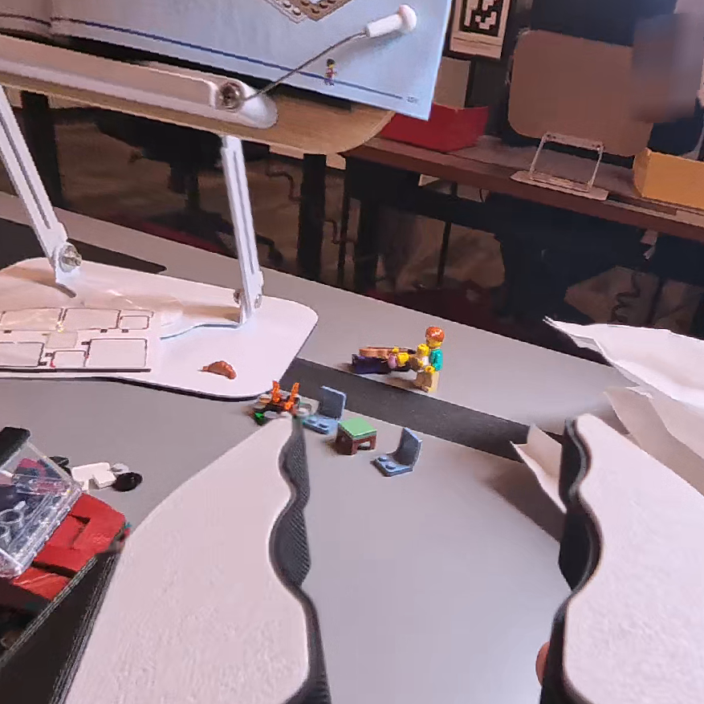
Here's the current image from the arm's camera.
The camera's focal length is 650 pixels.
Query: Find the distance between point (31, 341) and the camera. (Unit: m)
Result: Approx. 0.418 m
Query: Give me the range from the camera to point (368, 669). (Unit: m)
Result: Approx. 0.222 m
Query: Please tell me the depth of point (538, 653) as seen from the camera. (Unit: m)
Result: Approx. 0.234 m
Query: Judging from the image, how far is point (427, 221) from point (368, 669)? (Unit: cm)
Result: Approx. 310.8 cm
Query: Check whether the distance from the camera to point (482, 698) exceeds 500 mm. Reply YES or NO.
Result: NO
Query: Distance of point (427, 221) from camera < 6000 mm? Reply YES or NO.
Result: YES
